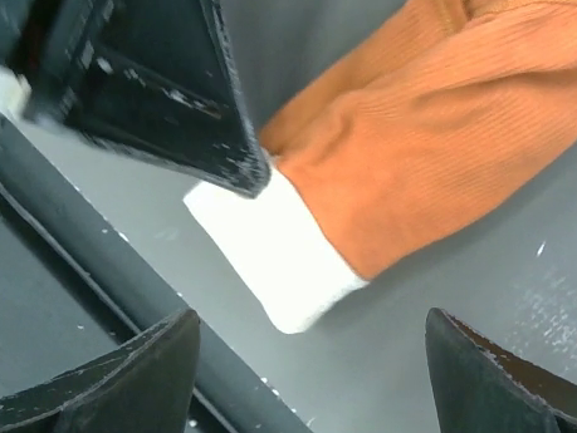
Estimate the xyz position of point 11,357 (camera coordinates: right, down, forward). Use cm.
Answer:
(-14.0, 7.1, 25.3)

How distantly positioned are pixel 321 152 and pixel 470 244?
0.07 metres

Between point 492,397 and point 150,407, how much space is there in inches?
2.76

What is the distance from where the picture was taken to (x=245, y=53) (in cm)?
21.9

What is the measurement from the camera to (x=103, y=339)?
24.1cm

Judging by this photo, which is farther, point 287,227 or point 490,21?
point 287,227

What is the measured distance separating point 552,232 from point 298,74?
120 millimetres

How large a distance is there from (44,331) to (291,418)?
0.13 m

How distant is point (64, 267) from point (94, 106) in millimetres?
134

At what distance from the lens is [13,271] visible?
0.839ft

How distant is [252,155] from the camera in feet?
0.60

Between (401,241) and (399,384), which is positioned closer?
(401,241)

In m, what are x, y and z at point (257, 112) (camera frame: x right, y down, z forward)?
(-0.013, -0.044, 0.217)

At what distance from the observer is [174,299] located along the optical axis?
0.23 m

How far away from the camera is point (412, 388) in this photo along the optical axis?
0.646ft

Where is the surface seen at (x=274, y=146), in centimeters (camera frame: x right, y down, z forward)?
(-0.5, -2.8, 20.0)

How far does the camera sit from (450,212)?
0.17 meters

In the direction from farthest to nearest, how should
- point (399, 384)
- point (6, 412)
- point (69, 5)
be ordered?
point (399, 384) > point (69, 5) > point (6, 412)

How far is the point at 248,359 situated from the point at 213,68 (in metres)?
0.12

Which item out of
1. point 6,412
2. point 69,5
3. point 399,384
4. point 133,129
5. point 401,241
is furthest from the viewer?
point 399,384

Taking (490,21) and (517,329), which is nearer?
(490,21)

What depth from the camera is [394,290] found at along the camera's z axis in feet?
0.66

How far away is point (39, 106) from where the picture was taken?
0.14 meters
